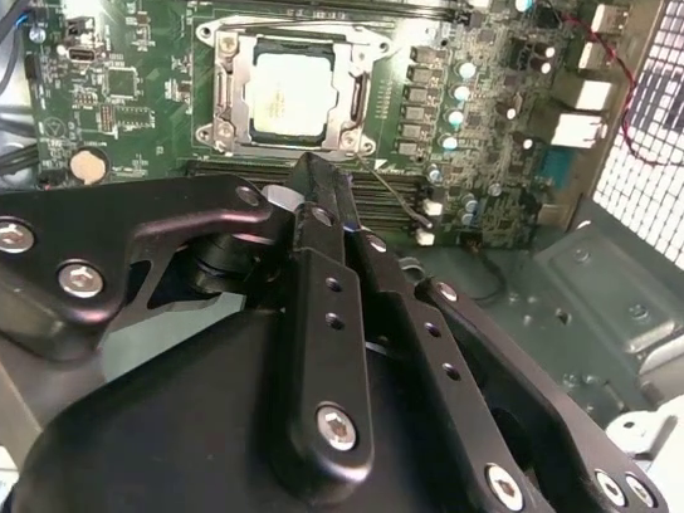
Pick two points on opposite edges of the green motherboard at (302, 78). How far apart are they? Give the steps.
True size ~ 28.7 cm
Endpoints: (28, 78), (553, 78)
Apparent size = 553 - 28 = 525 px
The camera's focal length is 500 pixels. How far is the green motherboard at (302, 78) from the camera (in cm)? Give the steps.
Distance = focal length * true size / apparent size = 500 * 28.7 / 525 = 27.3 cm
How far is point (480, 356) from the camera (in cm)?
10.3
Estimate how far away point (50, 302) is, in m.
0.065
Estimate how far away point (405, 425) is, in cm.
7.7
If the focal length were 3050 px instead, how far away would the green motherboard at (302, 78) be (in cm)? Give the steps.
Distance = focal length * true size / apparent size = 3050 * 28.7 / 525 = 166.7 cm
